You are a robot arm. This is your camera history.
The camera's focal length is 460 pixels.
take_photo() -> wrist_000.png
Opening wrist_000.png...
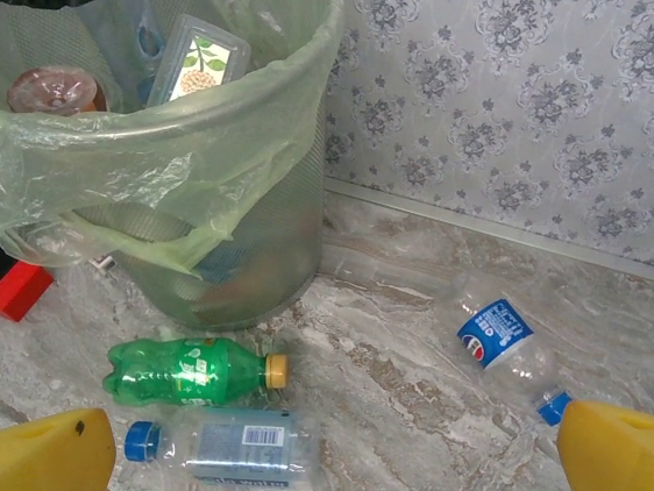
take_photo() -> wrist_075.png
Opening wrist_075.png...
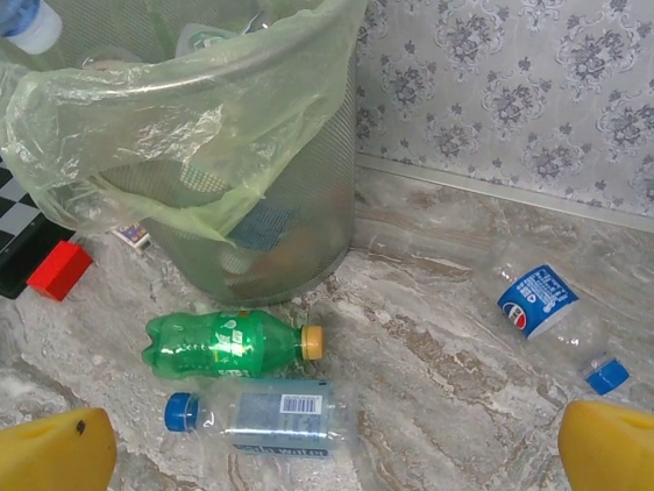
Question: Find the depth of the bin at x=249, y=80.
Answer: 24.3 cm

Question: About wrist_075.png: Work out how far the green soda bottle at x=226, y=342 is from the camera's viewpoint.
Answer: 39.1 cm

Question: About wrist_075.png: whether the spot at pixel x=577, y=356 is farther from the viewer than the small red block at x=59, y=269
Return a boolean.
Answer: false

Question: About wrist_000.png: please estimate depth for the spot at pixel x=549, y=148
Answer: 47.5 cm

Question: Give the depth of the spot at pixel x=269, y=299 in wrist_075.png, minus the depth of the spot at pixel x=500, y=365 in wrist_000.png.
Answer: 6.1 cm

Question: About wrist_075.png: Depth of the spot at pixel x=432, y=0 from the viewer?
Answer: 43.3 cm

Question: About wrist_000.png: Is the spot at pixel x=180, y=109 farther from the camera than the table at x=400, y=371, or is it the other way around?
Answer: the table at x=400, y=371

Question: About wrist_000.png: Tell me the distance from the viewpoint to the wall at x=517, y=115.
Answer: 46.1 cm

